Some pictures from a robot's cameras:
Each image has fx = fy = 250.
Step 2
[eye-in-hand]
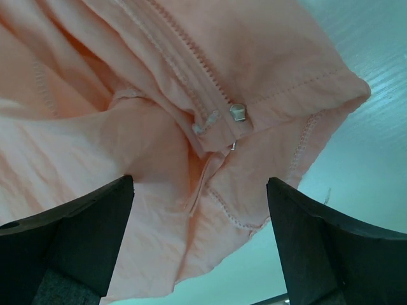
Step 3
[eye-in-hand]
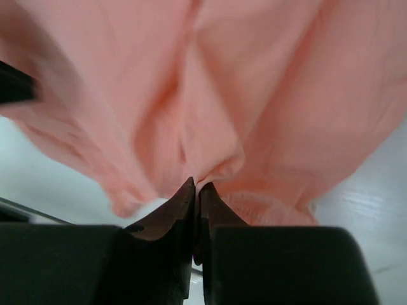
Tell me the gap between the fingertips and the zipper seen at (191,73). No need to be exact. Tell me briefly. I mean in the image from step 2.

Estimated at 6 cm.

